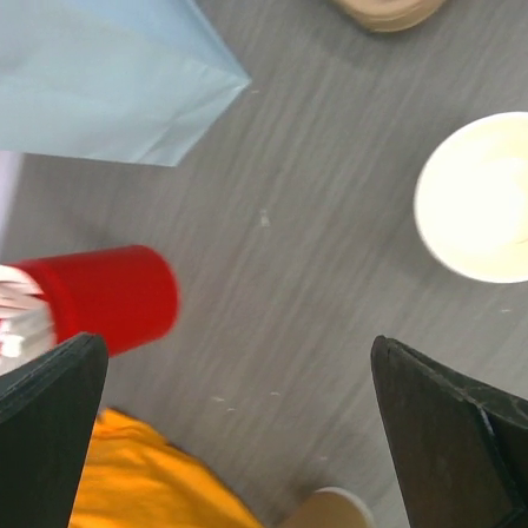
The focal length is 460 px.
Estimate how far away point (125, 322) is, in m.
0.411
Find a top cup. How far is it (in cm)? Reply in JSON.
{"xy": [513, 191], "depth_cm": 31.2}
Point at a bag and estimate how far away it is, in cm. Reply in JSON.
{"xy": [125, 81], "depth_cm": 30.9}
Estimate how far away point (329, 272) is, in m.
0.393
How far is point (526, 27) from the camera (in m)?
0.300
